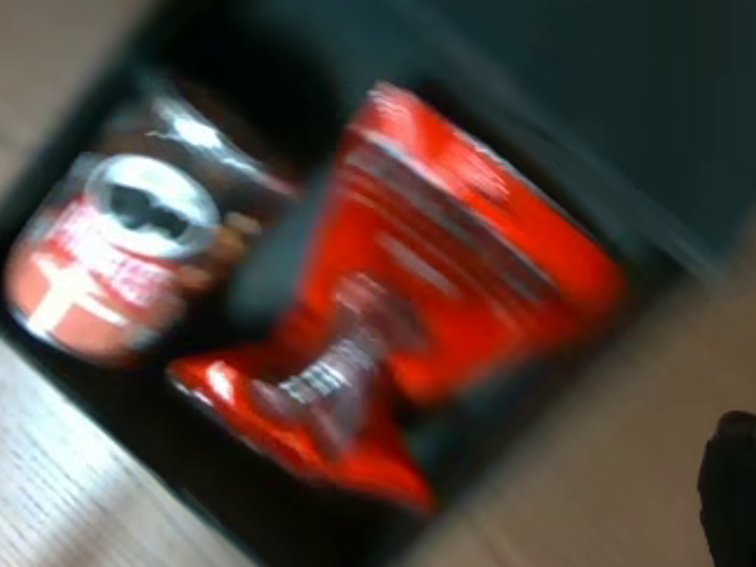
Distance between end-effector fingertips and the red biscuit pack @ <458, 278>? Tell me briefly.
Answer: Looks like 19.5 centimeters.
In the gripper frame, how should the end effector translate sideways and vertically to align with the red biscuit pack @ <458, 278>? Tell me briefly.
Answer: It's 4.7 centimeters right and 7.5 centimeters down.
